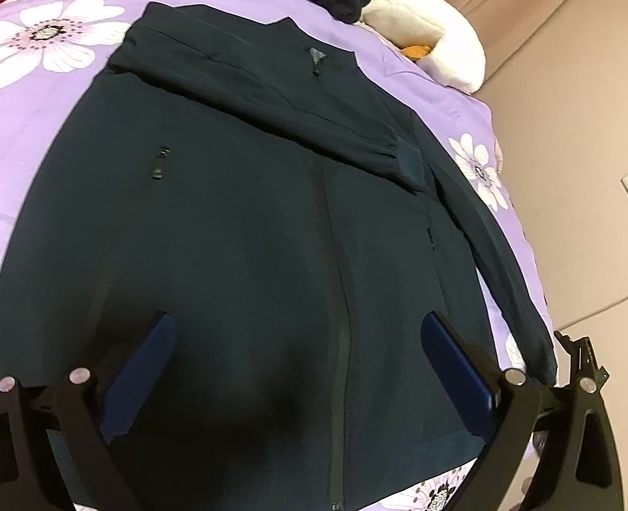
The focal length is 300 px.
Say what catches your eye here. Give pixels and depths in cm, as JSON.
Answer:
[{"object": "navy jacket", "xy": [248, 234], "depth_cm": 23.4}]

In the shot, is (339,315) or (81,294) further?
(339,315)

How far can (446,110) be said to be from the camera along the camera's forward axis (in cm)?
70.6

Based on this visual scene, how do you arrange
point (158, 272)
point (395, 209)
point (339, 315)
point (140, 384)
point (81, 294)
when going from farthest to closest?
point (395, 209), point (339, 315), point (158, 272), point (81, 294), point (140, 384)

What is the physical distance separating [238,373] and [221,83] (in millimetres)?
276

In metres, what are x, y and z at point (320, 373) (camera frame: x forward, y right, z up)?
(0.213, 0.005, -0.087)

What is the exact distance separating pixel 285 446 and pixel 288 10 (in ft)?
2.353

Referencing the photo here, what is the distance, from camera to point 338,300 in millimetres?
249

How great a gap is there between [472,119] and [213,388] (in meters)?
0.916

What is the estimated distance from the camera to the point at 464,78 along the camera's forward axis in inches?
26.92

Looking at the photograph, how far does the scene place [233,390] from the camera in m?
0.176

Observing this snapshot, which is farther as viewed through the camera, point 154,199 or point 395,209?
point 395,209

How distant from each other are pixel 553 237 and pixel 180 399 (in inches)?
49.52

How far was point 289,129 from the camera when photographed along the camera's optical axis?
1.010ft

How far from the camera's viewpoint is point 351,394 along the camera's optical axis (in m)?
0.219

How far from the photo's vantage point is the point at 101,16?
0.836 ft

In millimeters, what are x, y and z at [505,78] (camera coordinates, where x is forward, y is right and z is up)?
(1177, 1049, 904)

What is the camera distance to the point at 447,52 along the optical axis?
2.024 ft
